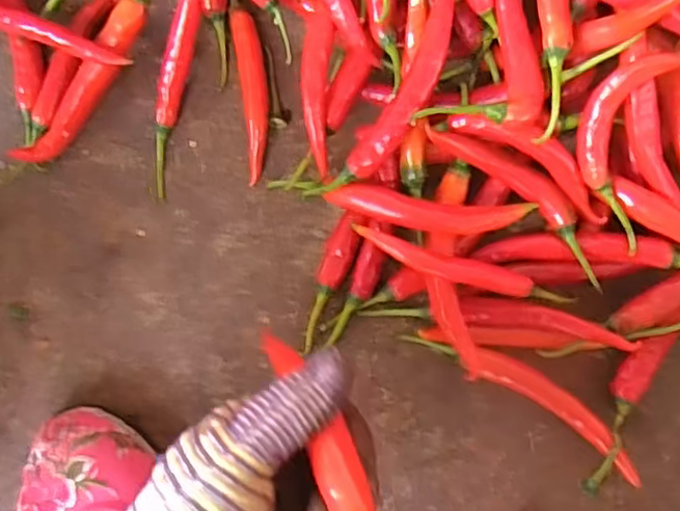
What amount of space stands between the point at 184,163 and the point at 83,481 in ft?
0.636

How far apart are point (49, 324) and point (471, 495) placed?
0.277 m

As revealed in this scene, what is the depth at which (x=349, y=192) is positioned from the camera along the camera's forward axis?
0.384m

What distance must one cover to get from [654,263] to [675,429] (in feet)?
0.342

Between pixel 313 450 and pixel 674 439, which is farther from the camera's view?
pixel 674 439

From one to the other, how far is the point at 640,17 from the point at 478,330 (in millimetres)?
183

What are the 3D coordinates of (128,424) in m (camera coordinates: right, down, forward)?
(-0.129, 0.103, 0.418)

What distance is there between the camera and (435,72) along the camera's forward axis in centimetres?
36.4

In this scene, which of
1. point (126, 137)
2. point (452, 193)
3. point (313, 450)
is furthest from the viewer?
point (126, 137)

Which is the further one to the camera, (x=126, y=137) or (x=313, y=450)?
(x=126, y=137)

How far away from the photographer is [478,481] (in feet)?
1.354

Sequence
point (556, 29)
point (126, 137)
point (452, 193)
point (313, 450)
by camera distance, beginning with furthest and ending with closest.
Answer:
point (126, 137) → point (452, 193) → point (556, 29) → point (313, 450)

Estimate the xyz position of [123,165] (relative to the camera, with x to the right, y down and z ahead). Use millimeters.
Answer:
(-137, -57, 432)

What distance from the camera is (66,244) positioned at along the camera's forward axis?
1.394 feet

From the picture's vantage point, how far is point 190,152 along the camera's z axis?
1.406 feet

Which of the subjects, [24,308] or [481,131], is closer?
[481,131]

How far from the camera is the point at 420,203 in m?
0.385

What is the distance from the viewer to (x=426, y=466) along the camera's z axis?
41.4cm

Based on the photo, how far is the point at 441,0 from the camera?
0.357 m

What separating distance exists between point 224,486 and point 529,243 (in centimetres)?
23.7

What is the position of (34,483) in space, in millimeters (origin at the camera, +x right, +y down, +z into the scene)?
(-171, 128, 384)

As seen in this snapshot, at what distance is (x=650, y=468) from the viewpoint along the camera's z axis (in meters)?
0.403

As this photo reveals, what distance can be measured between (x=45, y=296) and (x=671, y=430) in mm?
384
